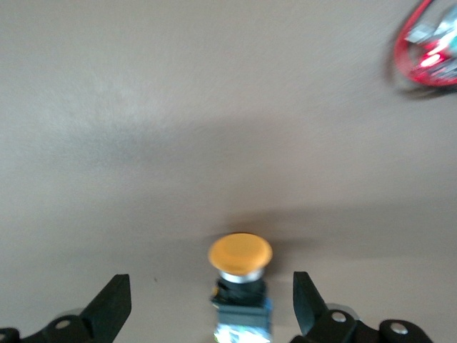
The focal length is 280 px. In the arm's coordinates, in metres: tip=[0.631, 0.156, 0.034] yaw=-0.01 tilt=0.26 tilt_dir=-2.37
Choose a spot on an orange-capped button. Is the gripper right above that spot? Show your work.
Orange-capped button: at (241, 255)
Going straight down, the gripper lands at: (217, 268)
Gap right in the picture ≈ 0.014 m
Gap up in the picture ≈ 0.007 m
Picture right, in the arm's axes = (cos(yaw), sin(yaw)) = (cos(-0.01), sin(-0.01)) = (1.000, -0.010)
Picture up, in the arm's axes = (-sin(yaw), cos(yaw)) = (0.010, 1.000)
Move = gap right × picture right + gap up × picture up = 0.014 × (1.000, -0.010) + 0.007 × (0.010, 1.000) = (0.014, 0.007) m
Goal = tip + move = (0.631, 0.156) + (0.014, 0.007) = (0.645, 0.163) m
Distance to move = √(0.014² + 0.007²) = 0.016 m
Lined up (within 0.02 m)? 0.016 < 0.02, so yes
